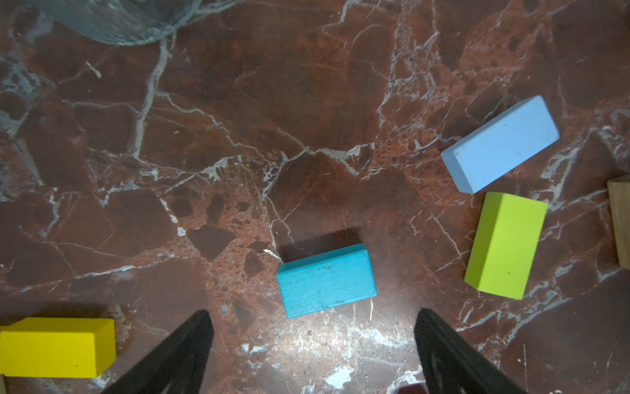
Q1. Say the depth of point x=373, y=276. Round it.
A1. 0.14 m

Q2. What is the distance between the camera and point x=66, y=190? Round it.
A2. 0.15 m

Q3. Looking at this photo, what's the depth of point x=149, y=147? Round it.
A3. 0.15 m

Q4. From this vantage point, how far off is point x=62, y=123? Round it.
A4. 0.15 m

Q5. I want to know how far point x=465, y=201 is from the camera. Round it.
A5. 0.15 m

